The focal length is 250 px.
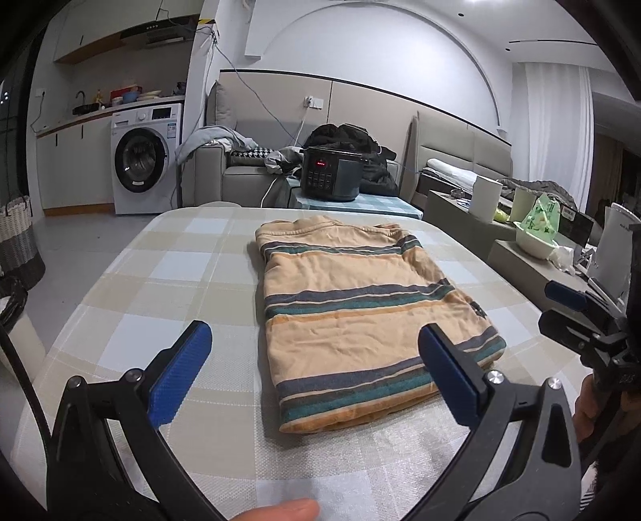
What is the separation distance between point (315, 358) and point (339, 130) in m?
2.345

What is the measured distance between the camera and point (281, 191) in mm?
1642

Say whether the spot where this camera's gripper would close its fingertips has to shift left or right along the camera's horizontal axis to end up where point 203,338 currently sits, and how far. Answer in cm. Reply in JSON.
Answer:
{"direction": "left", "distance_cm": 5.1}

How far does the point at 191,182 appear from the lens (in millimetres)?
1694

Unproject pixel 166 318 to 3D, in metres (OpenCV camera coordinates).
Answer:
(-0.148, 0.066, 0.209)

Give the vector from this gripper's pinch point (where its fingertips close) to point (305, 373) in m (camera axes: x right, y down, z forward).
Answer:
(-0.006, 0.049, 0.027)

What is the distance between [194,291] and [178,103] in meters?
2.182

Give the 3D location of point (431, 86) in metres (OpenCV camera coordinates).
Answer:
(1.502, -2.133, 2.399)

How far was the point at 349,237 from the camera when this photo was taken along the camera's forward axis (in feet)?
1.267

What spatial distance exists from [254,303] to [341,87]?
2692 mm

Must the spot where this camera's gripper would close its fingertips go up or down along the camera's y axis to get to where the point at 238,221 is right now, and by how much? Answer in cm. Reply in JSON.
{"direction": "up", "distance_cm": 9.7}

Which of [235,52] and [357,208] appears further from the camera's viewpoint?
[235,52]

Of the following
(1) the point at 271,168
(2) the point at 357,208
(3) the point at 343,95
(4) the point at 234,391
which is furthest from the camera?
(3) the point at 343,95

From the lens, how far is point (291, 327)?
20.4 cm

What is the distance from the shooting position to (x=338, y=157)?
1085 millimetres

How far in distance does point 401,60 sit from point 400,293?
317.0cm

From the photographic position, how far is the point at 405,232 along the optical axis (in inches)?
15.52

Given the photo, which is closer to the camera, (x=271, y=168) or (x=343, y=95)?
(x=271, y=168)

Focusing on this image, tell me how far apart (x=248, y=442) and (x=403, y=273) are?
0.867 ft

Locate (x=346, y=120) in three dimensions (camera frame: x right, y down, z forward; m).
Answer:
(0.336, -1.423, 2.381)

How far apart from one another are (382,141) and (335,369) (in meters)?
2.865

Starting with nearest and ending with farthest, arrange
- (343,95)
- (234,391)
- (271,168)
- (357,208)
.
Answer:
(234,391)
(357,208)
(271,168)
(343,95)

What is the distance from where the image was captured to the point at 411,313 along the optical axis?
23.7 centimetres

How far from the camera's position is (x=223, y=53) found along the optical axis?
162.9cm

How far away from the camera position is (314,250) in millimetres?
325

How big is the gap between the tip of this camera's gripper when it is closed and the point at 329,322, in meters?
0.090
